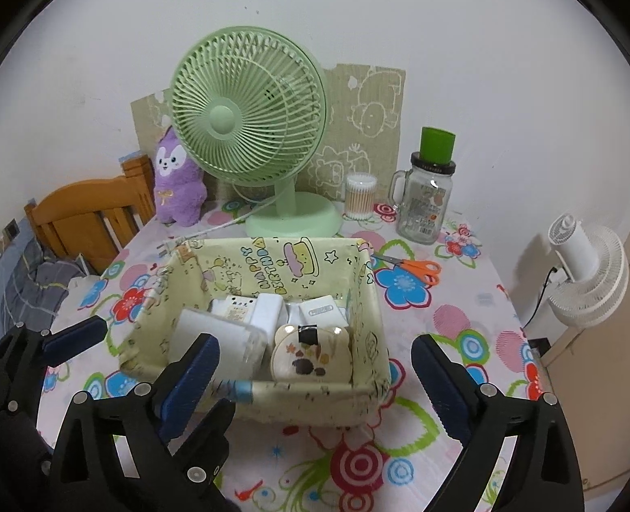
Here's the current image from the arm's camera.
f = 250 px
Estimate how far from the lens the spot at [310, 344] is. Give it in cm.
21.9

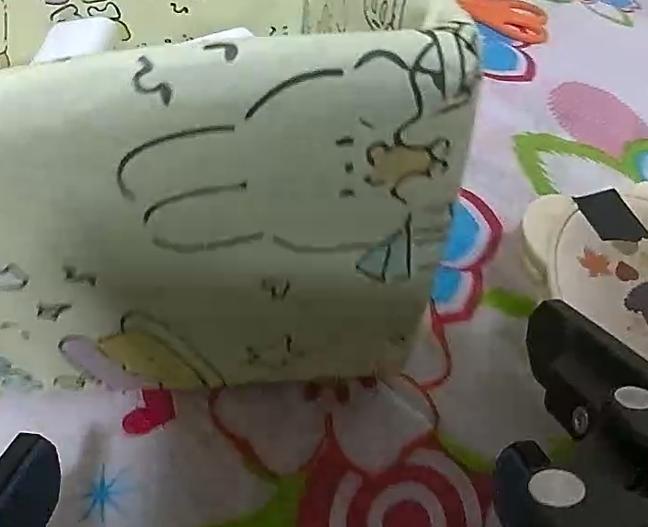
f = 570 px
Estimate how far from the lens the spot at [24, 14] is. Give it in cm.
18.7

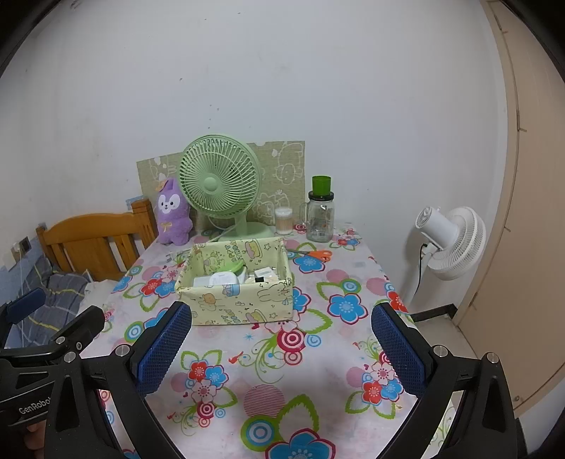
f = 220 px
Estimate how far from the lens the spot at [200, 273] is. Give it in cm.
45.0

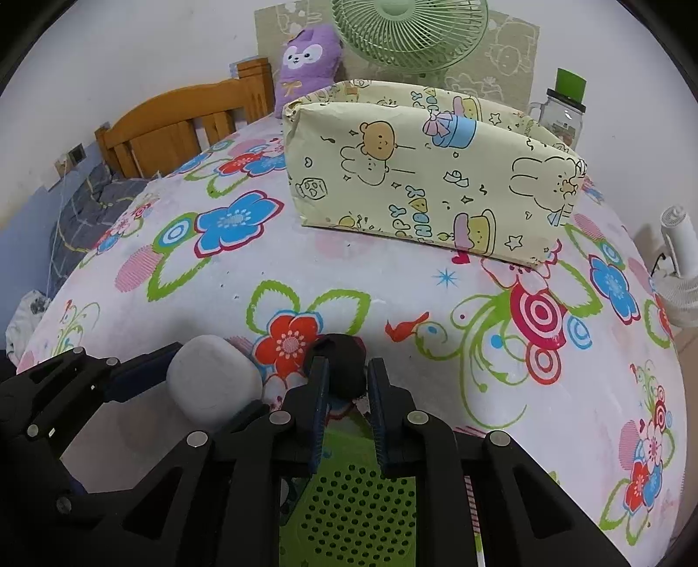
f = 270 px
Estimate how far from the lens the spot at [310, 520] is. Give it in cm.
8.4

